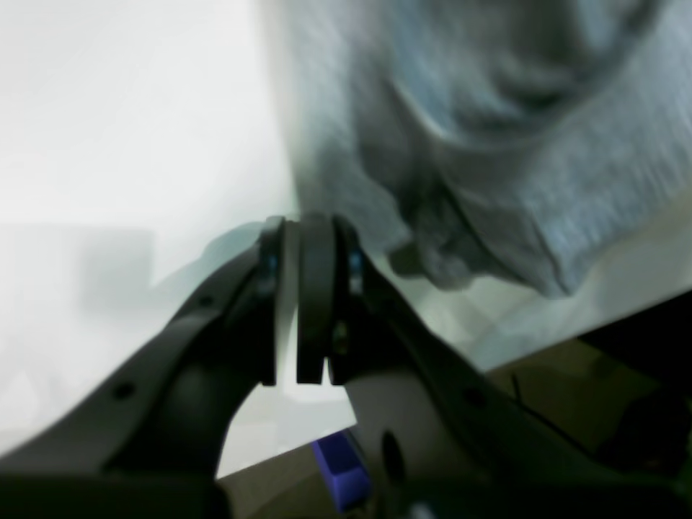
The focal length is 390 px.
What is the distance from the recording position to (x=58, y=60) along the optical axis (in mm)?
90

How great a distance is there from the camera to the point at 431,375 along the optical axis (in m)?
0.068

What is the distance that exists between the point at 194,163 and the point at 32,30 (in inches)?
1.86

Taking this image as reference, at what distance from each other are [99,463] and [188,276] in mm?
82

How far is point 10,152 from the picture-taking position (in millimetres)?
92

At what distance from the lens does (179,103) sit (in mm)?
105

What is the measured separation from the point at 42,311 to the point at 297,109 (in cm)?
9.9

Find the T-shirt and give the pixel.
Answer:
(559, 166)

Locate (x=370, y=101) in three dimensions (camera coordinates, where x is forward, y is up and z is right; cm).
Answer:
(12.6, 5.0, 0.7)

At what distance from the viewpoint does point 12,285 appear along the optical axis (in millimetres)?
104

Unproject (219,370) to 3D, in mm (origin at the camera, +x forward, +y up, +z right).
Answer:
(81, -24, -27)

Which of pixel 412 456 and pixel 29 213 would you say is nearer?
pixel 412 456

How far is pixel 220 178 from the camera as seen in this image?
0.116m

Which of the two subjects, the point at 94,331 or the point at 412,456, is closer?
the point at 412,456

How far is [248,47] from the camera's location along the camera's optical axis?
107 mm

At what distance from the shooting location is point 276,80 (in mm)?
113
